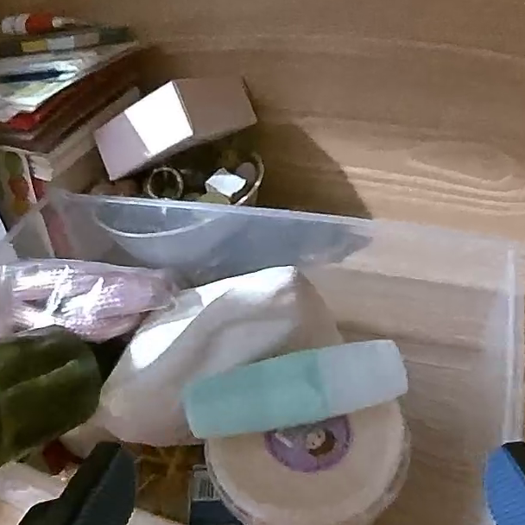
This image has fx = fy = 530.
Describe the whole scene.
A clear plastic bin sits against a wood-grain surface and holds a mix of items, including a teal and pale cylinder-like object, a round off-white item with a purple center, a white bag-like item, something dark green and a pink item in clear wrapping. Behind the bin are a stack of books or papers, a small pale box and a round container of small odds and ends.
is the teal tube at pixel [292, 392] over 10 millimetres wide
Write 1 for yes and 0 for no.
1
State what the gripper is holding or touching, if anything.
The gripper does not appear to be holding anything, as its tips at the lower left and lower right edges are spread wide apart.
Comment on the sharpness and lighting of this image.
The image is somewhat soft and grainy, with uneven indoor light that leaves bright highlights on the pale surfaces and shadows in the corners.
